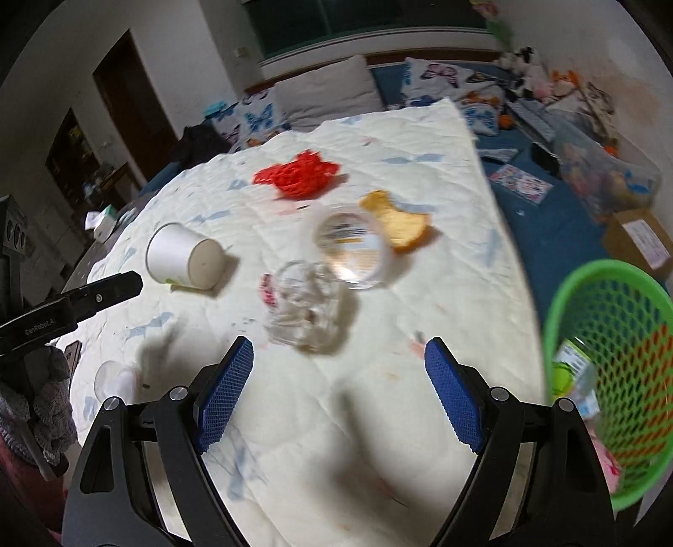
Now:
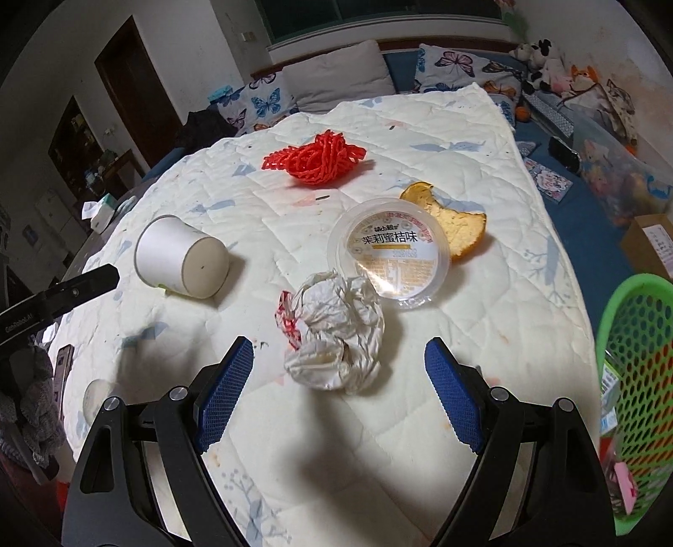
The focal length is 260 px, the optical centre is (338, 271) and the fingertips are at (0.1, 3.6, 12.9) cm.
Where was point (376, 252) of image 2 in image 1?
[337, 246]
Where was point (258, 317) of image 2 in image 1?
[249, 303]
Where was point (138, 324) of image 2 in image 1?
[146, 316]
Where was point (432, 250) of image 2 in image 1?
[376, 242]
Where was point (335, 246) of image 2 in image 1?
[307, 242]
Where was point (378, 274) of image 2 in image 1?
[340, 263]
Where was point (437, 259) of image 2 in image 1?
[381, 248]
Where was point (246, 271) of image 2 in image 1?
[239, 268]
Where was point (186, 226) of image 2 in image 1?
[189, 231]
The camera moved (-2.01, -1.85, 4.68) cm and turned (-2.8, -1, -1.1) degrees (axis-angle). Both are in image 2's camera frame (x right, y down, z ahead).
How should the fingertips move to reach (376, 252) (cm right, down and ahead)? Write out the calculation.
Same point in image 1: (337, 246)
Lens distortion: small
Without the rotation = (337, 246) rotated by (2.8, 1, 1.1) degrees = (342, 233)
Shift in x = 342 - 376 = -34 px
Pixels from centre = 342 - 338 = 4 px
Depth = (focal length * move right - pixels from centre * move ahead) / shift = (260 * (-2.01) - 4 * 4.68) / (-34) = (-522.6 - 18.72) / (-34) = -541.32 / (-34) = 15.9 cm
Right of the camera = (x - centre x) * depth / focal length = (376 - 338) * 15.9 / 260 = 2.3 cm
Down from the camera = (y - centre y) * depth / focal length = (252 - 271) * 15.9 / 260 = -1.2 cm
Offset = (right, down, depth) - fingertips = (2.3, -1.2, 15.9) - (0.1, 3.6, 12.9) = (2.2, -4.8, 3.0) cm
Between the fingers? no
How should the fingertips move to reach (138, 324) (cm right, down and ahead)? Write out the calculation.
Same point in image 1: (146, 316)
Lens distortion: too large to triangulate
Depth ~ 21.7 cm
Right of the camera ~ -21.9 cm
Down from the camera ~ 5.8 cm
Offset = (right, down, depth) - fingertips = (-21.9, 5.8, 21.7) - (0.1, 3.6, 12.9) = (-22.0, 2.2, 8.8) cm
Between the fingers? no
